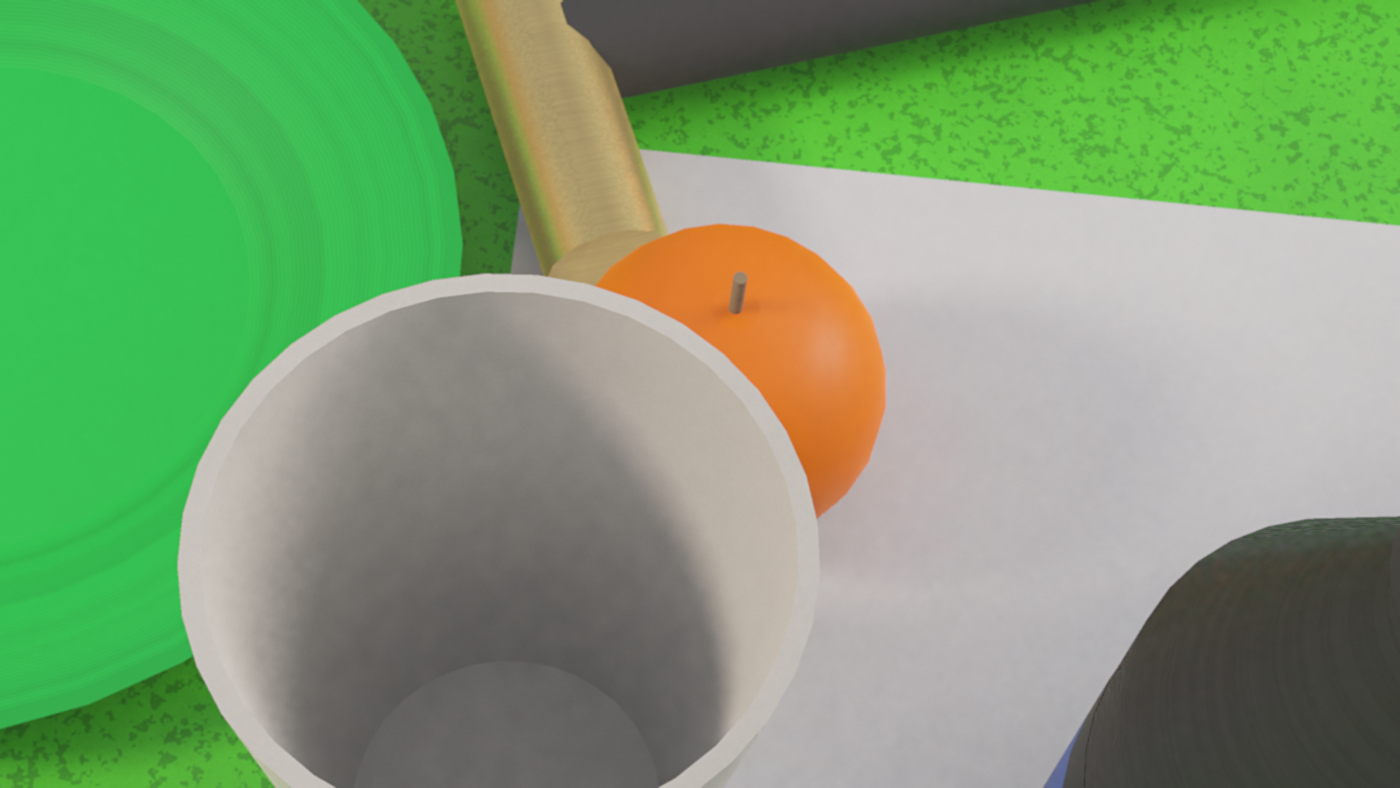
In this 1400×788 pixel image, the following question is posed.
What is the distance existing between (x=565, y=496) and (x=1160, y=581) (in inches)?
5.21

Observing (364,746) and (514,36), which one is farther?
(514,36)

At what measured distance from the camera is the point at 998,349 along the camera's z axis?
45.7cm

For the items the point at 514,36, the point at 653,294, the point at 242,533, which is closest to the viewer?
the point at 242,533

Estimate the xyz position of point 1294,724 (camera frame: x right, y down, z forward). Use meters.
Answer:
(0.065, 0.036, 0.244)

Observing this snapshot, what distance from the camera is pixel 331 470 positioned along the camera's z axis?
1.112ft

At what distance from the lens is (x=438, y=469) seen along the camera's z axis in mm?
356

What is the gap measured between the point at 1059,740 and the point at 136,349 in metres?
0.195

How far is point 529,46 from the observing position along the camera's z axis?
0.454 metres

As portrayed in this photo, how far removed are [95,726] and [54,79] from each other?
14.5 cm

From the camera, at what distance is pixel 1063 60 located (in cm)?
49.8

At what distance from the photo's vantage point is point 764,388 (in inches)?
15.23

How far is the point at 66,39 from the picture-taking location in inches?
18.61

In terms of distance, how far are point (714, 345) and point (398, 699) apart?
3.44 inches

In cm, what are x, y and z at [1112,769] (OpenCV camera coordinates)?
(5.1, 4.6, 27.2)

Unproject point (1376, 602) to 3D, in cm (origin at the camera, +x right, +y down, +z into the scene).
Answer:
(7.2, 2.2, 23.7)

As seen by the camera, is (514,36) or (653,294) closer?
(653,294)

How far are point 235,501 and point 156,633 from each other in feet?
0.304

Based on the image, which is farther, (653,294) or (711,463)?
(653,294)

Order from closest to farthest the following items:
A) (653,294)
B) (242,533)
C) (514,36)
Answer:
(242,533) < (653,294) < (514,36)

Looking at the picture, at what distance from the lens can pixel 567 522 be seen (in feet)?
1.218

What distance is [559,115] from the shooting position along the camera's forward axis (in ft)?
1.460

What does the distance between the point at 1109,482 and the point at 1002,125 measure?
0.295ft
